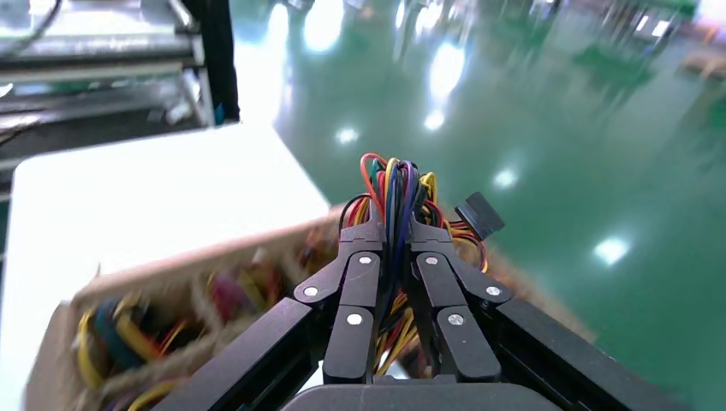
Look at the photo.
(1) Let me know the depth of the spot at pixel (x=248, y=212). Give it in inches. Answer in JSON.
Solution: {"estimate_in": 32.1}
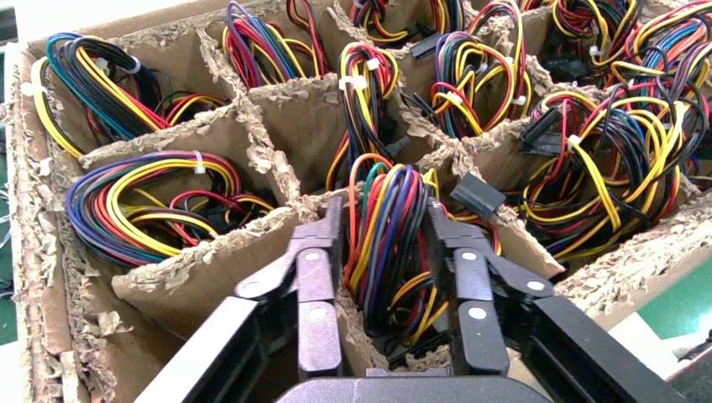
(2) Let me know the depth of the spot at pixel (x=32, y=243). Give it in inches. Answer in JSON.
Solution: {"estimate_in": 5.5}
